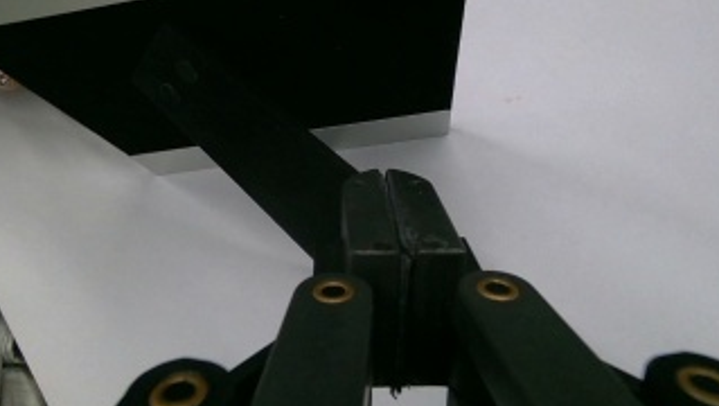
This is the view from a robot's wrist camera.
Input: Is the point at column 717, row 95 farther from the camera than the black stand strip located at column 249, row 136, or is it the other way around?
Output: the point at column 717, row 95
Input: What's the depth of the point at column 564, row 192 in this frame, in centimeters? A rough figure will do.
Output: 23 centimeters
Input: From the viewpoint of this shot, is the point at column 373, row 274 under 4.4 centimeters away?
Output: no
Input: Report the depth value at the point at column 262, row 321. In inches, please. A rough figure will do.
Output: 8 inches
